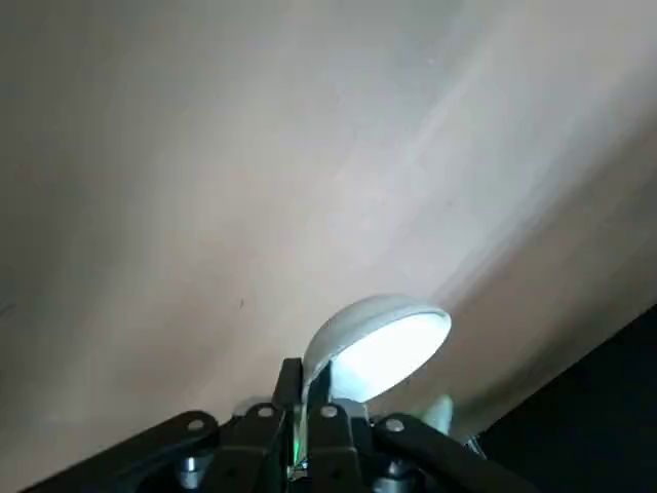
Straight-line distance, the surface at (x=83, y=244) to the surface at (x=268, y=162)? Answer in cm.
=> around 16.1 cm
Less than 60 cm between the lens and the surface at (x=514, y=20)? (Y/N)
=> Y
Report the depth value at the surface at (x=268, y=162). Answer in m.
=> around 0.329 m
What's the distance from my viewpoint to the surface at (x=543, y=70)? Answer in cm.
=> around 37.2 cm
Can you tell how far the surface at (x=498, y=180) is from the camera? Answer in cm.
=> around 45.6 cm
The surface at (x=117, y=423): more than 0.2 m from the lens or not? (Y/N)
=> Y
